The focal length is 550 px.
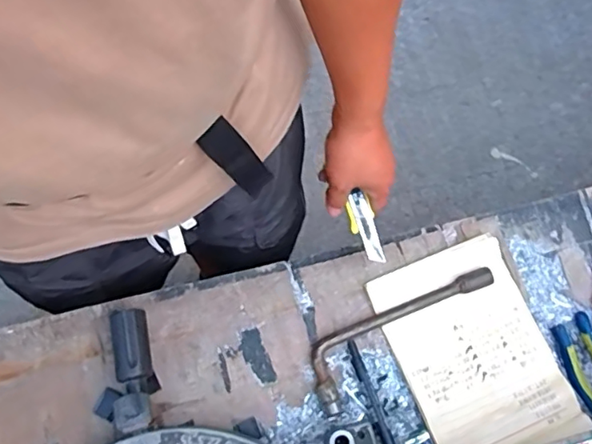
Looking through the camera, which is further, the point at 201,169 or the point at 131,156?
the point at 201,169

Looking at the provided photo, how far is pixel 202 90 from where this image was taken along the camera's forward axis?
322mm

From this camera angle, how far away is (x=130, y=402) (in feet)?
1.88

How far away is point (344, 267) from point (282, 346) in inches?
4.88

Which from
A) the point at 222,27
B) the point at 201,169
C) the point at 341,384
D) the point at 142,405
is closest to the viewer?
the point at 222,27

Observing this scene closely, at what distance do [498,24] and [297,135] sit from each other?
1273 mm

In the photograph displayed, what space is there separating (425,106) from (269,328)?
1058mm

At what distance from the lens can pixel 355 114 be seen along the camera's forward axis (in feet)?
1.76

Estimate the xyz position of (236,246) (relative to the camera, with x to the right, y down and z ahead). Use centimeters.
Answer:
(-7.8, 3.2, 73.6)

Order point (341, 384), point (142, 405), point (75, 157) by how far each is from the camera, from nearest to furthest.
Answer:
point (75, 157) → point (142, 405) → point (341, 384)

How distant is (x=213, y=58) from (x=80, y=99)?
71mm

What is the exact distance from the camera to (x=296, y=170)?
668 mm

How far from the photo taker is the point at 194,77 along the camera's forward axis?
305 mm

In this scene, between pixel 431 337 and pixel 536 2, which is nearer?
pixel 431 337

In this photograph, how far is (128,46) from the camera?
0.850ft

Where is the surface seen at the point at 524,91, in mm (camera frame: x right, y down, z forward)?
(675, -384, 1580)

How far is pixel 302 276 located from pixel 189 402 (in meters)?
0.20

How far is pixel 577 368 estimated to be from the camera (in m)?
0.66

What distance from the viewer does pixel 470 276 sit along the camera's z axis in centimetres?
66.5

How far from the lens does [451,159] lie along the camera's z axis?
1.49m

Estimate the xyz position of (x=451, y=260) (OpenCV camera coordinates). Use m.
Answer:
(0.199, 0.049, 0.689)

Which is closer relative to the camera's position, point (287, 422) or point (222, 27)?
point (222, 27)

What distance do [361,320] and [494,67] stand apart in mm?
1177
